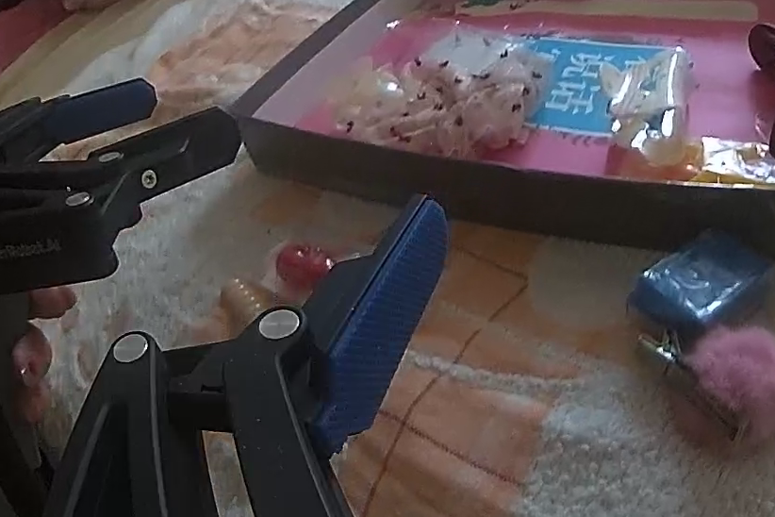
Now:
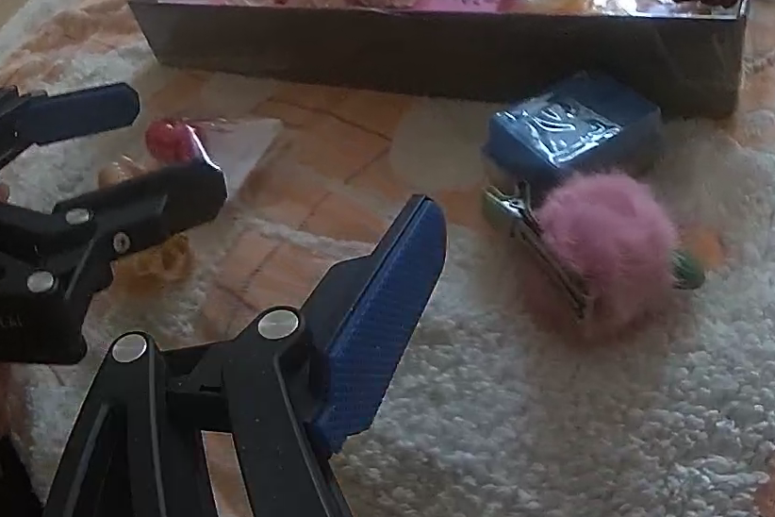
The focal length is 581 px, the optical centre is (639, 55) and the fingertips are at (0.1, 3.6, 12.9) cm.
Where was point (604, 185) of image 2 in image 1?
[748, 339]
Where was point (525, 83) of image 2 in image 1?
[654, 236]
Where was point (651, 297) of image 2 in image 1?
out of view
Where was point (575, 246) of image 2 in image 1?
[731, 390]
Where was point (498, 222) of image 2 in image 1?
[650, 363]
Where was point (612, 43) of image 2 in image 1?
[733, 209]
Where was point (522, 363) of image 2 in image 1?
[677, 473]
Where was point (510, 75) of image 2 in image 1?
[640, 228]
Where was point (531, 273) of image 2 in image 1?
[681, 403]
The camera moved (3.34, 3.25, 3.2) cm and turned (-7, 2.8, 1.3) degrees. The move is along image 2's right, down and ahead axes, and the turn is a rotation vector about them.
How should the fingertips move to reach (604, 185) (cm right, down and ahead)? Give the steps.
Same point in image 1: (748, 339)
Lens distortion: too large to triangulate
Depth ≈ 12.8 cm
Right of the camera = (x - centre x) · depth / focal length = (604 - 639) · 12.8 / 581 = -0.8 cm
Down from the camera = (y - centre y) · depth / focal length = (185 - 55) · 12.8 / 581 = 2.9 cm
From the fingertips = (right, down, depth) - fingertips = (-0.8, 2.9, 12.8) - (0.1, 3.6, 12.9) = (-0.9, -0.7, -0.1) cm
Between the fingers? yes
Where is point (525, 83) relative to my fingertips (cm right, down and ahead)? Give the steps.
Same point in image 1: (654, 236)
Lens distortion: small
With the camera's turn undone = (654, 236) rotated by (7, -2.8, -1.3) degrees = (629, 161)
Shift in x = 629 - 525 = 104 px
Pixels from centre = 629 - 639 = -10 px
Depth = (focal length · move right - pixels from centre · move ahead) / shift = (581 · 3.34 - (-10) · 3.2) / 104 = (1940.54 - (-32)) / 104 = 1972.54 / 104 = 19.0 cm
Right of the camera = (x - centre x) · depth / focal length = (525 - 639) · 19.0 / 581 = -3.7 cm
Down from the camera = (y - centre y) · depth / focal length = (83 - 55) · 19.0 / 581 = 0.9 cm
From the fingertips = (right, down, depth) - fingertips = (-3.7, 0.9, 19.0) - (0.1, 3.6, 12.9) = (-3.8, -2.7, 6.1) cm
Between the fingers? no
